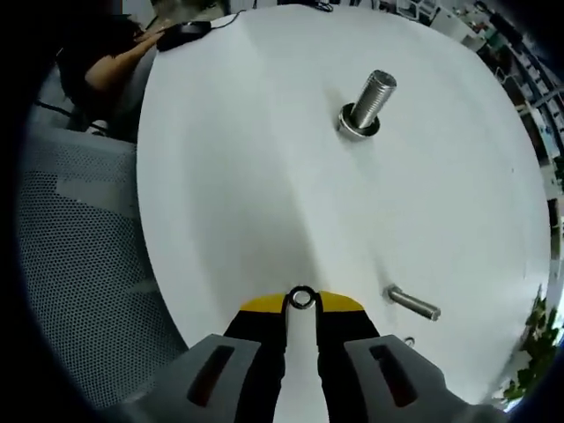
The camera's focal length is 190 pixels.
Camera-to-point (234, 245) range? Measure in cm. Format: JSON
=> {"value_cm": 13.7}
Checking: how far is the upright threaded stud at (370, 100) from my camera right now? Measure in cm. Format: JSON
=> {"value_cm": 10.7}
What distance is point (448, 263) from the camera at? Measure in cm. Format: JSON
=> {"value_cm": 14.0}
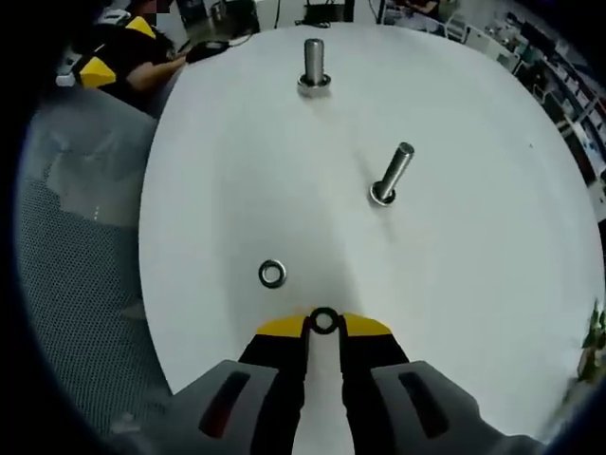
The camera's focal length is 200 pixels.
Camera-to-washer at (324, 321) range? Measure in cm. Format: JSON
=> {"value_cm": 11.9}
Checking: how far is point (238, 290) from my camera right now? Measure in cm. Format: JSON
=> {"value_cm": 13.1}
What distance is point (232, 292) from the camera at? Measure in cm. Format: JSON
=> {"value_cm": 13.1}
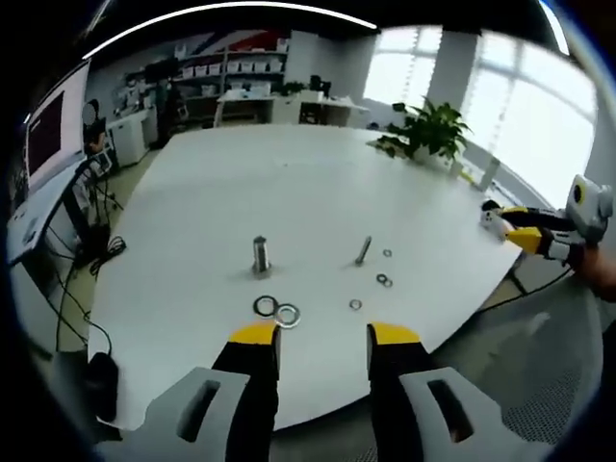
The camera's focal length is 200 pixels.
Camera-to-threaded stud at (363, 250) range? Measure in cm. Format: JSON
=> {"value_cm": 32.2}
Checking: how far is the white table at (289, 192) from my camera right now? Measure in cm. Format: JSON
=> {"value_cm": 47.8}
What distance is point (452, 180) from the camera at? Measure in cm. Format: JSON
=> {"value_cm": 83.3}
